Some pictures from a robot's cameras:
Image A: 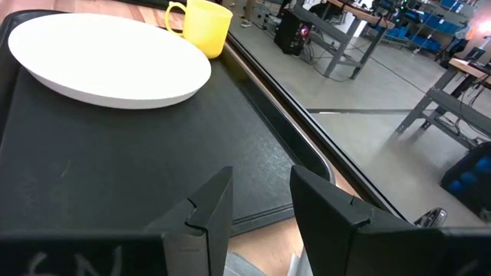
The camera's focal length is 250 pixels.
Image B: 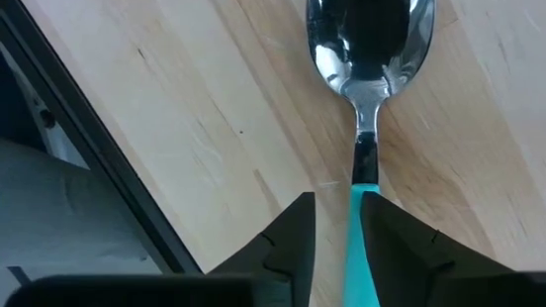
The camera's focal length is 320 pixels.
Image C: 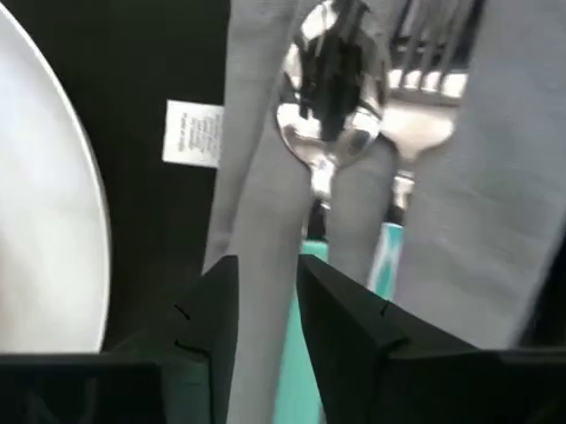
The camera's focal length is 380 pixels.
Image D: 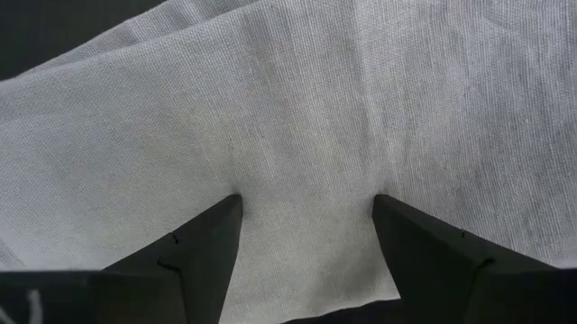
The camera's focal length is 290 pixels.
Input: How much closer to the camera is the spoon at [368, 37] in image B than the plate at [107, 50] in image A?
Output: 29.8 centimetres
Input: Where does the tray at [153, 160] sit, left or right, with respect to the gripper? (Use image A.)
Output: left
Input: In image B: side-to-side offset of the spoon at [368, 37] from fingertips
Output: 0.6 centimetres right
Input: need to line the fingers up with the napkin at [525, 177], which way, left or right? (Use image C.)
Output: right
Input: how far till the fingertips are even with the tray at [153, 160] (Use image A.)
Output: 14.5 centimetres
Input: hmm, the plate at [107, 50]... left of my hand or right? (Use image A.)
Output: left
